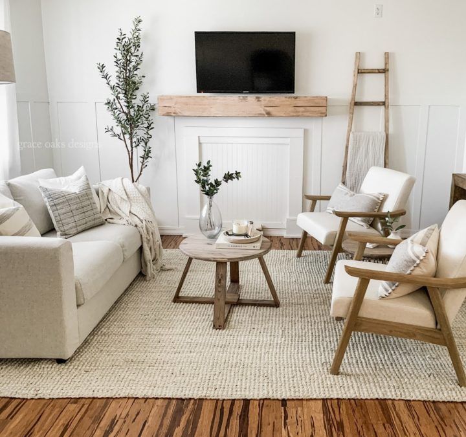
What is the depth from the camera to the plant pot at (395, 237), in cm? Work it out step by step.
Edge pixels: (392, 231), (392, 248)
True size across the view ≈ 11.8 cm
Apparent size = 248 − 231 = 17 px
Focal length ≈ 500 px
Depth = focal length × true size ÷ apparent size = 500 × 11.8 ÷ 17 = 347.1 cm
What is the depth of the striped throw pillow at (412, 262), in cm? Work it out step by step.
Edge pixels: (378, 292), (438, 242)
True size across the view ≈ 36.9 cm
Apparent size = √((438 − 378)² + (292 − 242)²) = 78 px
Depth = focal length × true size ÷ apparent size = 500 × 36.9 ÷ 78 = 236.5 cm
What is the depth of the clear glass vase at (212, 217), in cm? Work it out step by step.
Edge pixels: (210, 197), (210, 239)
True size across the view ≈ 27.7 cm
Apparent size = 239 − 197 = 42 px
Depth = focal length × true size ÷ apparent size = 500 × 27.7 ÷ 42 = 329.8 cm
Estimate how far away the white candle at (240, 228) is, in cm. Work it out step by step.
Edge pixels: (232, 227), (247, 227)
True size across the view ≈ 9.9 cm
Apparent size = 247 − 232 = 15 px
Depth = focal length × true size ÷ apparent size = 500 × 9.9 ÷ 15 = 330.0 cm
